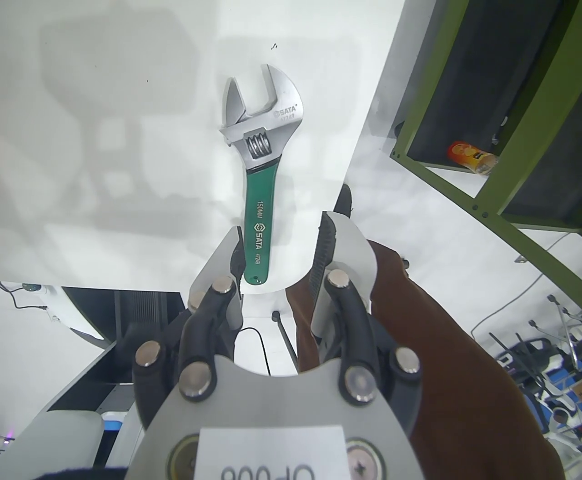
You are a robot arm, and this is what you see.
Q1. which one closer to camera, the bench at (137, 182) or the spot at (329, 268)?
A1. spot at (329, 268)

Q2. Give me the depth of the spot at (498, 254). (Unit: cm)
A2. 113.1

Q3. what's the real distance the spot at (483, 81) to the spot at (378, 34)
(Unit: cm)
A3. 72.7

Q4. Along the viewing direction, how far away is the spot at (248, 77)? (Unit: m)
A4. 0.104

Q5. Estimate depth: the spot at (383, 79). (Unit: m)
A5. 0.611

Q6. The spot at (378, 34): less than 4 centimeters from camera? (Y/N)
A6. N.

